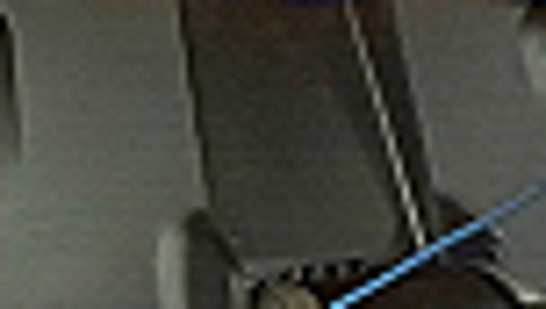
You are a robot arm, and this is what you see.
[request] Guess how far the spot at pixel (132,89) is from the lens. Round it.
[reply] 45 cm.
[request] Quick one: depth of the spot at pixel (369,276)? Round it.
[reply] Estimated at 48 cm.
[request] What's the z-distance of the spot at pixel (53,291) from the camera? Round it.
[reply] Maybe 39 cm.
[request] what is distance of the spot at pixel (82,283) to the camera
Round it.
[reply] Roughly 40 cm.
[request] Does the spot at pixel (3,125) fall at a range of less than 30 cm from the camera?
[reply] no
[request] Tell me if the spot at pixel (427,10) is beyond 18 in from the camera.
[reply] yes
